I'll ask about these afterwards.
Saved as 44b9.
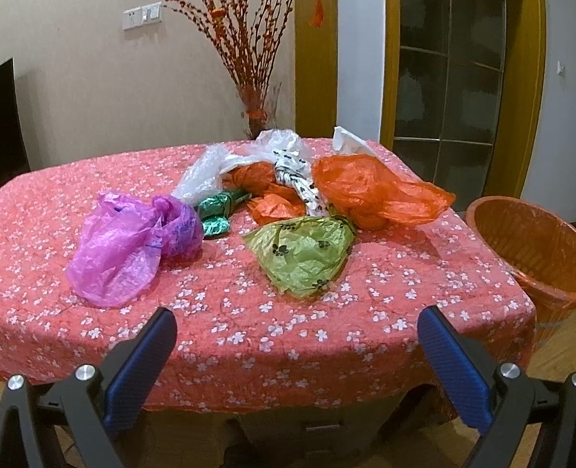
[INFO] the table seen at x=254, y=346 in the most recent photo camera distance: 20.7 cm
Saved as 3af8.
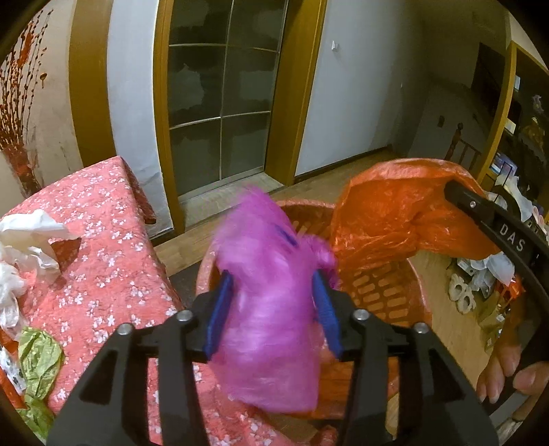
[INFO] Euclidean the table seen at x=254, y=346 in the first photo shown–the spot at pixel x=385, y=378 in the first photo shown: 12.1 cm
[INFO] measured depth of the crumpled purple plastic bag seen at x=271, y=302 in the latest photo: 10.4 cm
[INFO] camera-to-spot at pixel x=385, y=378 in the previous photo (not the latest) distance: 22.5 cm
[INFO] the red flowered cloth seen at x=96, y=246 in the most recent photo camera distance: 18.3 cm
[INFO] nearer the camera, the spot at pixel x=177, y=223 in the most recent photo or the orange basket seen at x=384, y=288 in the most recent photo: the orange basket seen at x=384, y=288 in the most recent photo
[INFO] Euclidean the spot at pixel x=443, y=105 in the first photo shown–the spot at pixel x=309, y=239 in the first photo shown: 155.8 cm
